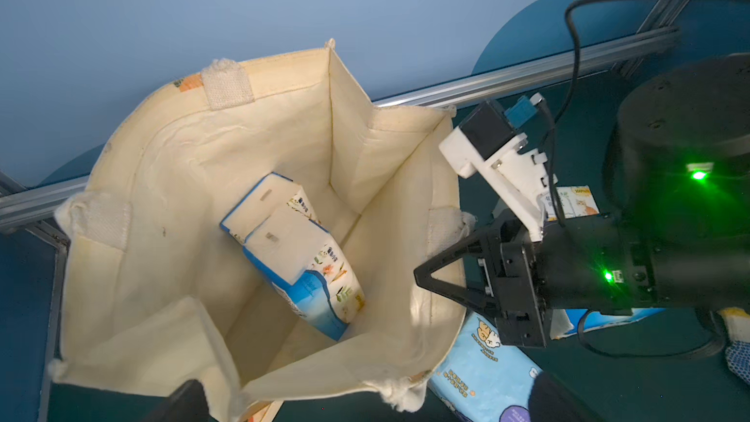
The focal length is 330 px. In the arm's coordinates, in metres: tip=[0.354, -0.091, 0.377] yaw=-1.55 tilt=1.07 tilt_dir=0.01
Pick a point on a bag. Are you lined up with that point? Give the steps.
Bag: at (304, 265)
Spot straight below the gripper: (357, 414)
Offset right in the picture: about -0.054 m
Offset up in the picture: about 0.107 m
Picture right, in the arm's axes = (cos(yaw), sin(yaw)) = (cos(-1.55), sin(-1.55)) = (0.021, -1.000)
Picture up, in the arm's axes = (-sin(yaw), cos(yaw)) = (1.000, 0.021)
Move = offset right * picture right + offset up * picture up = -0.054 * (0.021, -1.000) + 0.107 * (1.000, 0.021) = (0.106, 0.056) m
Goal = tip + move = (0.354, -0.091) + (0.106, 0.056) = (0.460, -0.035) m
Distance to move = sqrt(0.106^2 + 0.056^2) = 0.120 m
Lined up (within 0.02 m)? 0.120 >= 0.02, so no
